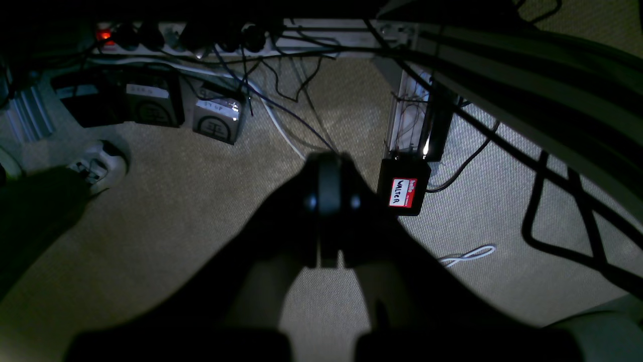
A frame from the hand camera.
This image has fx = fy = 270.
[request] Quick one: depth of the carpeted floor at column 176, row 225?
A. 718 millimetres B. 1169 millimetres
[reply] A. 718 millimetres
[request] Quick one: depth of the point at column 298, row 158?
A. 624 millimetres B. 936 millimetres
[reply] A. 624 millimetres
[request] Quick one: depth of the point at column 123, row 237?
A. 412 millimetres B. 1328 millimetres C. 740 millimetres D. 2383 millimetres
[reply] C. 740 millimetres
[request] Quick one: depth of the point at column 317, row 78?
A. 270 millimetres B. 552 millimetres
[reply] B. 552 millimetres
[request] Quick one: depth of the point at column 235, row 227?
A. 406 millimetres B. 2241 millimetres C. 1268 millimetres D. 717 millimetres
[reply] D. 717 millimetres
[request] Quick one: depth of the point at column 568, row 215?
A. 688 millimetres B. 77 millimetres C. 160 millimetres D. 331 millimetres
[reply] A. 688 millimetres
